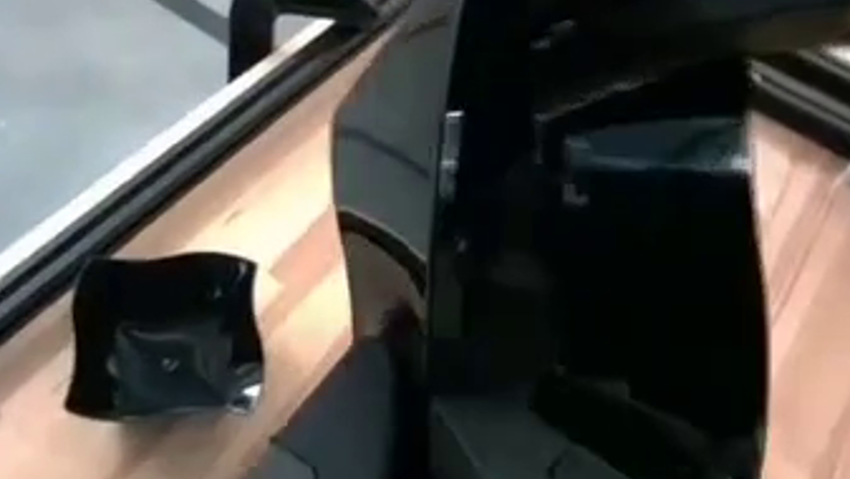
**Does the square black dish at pixel (162, 311) stretch wider than 18cm? Yes or no?**
No.

**How far off is the square black dish at pixel (162, 311) from whoever took this picture, in cm? Digits only.**
41.4

